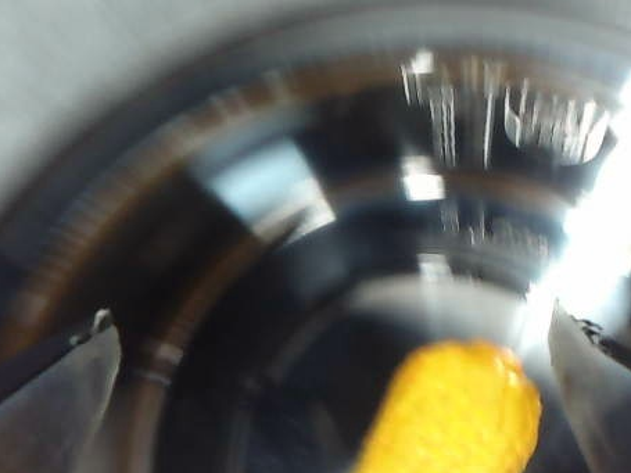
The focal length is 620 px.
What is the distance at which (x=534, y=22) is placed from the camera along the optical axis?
16.4cm

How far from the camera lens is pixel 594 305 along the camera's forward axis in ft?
0.69

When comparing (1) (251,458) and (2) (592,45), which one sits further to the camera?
(1) (251,458)

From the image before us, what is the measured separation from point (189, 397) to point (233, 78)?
11.2 cm

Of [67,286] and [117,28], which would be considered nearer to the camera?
[67,286]

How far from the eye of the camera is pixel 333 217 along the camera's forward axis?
227 mm

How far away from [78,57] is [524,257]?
0.28 meters

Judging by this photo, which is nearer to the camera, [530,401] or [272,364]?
[530,401]

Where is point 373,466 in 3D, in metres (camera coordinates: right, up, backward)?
(0.015, -0.061, -0.168)

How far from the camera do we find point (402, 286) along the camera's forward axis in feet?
0.78

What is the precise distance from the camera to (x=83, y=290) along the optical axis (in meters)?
0.19

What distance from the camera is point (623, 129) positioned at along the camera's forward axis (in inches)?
6.67

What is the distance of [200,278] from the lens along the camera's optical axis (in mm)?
221

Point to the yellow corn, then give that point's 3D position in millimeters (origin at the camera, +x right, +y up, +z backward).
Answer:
(454, 440), at (36, -53, -163)

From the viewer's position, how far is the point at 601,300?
0.21 metres

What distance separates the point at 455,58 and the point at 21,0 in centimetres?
33.2

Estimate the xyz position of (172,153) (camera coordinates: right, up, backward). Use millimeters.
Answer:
(-43, 25, -191)

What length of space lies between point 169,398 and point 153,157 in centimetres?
8.5
